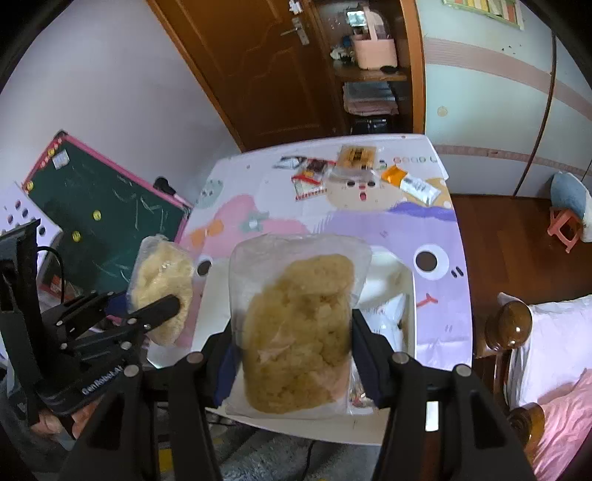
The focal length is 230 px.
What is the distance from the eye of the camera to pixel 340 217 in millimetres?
434

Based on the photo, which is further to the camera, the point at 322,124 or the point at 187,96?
the point at 322,124

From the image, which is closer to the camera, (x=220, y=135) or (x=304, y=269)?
(x=304, y=269)

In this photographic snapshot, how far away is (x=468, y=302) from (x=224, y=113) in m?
1.808

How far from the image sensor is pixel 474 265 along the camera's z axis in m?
0.884

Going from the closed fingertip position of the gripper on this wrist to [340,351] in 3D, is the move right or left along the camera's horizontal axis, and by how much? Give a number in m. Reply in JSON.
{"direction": "right", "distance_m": 0.019}

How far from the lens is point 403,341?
0.824ft

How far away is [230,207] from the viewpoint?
55.0 cm

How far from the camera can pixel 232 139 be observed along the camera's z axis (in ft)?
5.257

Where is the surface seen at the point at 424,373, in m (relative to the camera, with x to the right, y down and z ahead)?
(0.045, 0.042, 0.063)

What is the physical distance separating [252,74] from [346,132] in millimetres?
786

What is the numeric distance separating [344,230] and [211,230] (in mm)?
325

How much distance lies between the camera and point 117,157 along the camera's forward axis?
74.0 centimetres

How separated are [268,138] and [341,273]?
179.3 centimetres

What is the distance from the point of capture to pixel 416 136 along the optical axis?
1.575 feet

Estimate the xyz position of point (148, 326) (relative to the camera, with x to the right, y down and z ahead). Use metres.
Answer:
(-0.109, 0.052, 0.134)

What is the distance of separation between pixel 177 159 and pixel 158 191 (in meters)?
0.532

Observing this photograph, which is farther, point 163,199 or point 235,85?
point 235,85

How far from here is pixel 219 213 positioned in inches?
21.83

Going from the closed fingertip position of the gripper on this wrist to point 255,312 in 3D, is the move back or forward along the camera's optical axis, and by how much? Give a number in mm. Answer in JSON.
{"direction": "back", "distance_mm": 34}

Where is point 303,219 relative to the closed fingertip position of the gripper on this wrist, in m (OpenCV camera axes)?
(0.013, -0.110, 0.330)

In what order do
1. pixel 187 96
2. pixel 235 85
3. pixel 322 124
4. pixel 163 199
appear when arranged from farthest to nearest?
1. pixel 322 124
2. pixel 235 85
3. pixel 187 96
4. pixel 163 199

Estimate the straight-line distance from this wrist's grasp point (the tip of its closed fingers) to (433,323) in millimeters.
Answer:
274

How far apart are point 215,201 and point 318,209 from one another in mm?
303

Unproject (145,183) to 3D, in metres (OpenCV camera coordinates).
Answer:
(-0.569, -0.270, 0.680)

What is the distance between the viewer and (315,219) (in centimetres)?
44.9

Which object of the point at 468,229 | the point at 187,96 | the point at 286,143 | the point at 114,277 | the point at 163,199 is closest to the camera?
the point at 114,277
